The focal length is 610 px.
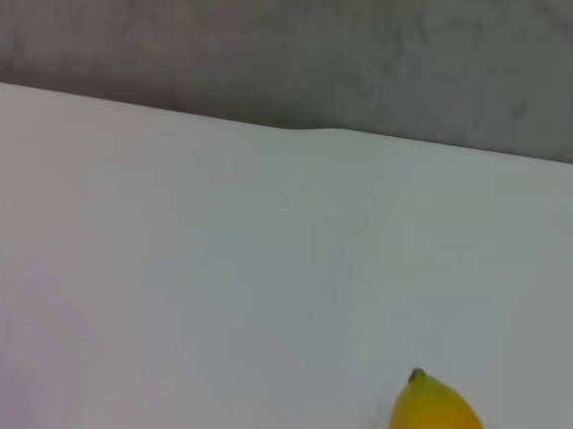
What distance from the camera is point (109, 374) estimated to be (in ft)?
0.983

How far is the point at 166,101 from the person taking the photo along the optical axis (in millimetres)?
627

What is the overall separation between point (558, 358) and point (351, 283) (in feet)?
0.387

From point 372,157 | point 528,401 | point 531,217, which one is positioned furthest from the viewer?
point 372,157

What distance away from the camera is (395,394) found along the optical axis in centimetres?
29.0

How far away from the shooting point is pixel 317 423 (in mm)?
280

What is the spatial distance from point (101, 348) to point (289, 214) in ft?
0.538

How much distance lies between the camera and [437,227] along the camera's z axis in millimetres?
421

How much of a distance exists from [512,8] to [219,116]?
286 mm

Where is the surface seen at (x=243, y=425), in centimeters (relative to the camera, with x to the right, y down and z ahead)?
(-1.9, 9.4, 27.7)

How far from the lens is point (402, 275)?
1.228ft

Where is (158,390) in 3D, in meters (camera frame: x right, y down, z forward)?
(-0.060, 0.083, 0.292)

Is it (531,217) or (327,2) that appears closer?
(531,217)

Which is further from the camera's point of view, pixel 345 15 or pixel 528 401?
pixel 345 15

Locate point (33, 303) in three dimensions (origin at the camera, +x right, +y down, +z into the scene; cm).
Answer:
(-13.7, 4.8, 34.1)

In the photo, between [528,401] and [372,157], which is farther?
[372,157]

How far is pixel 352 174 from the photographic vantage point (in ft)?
1.605

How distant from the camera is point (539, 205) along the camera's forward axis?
45.5cm

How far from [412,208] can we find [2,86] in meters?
0.409

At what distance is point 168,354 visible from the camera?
31.2 cm

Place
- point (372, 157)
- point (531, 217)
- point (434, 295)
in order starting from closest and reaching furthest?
point (434, 295), point (531, 217), point (372, 157)

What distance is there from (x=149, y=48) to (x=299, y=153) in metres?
0.195

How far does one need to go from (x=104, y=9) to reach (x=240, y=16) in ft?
0.445
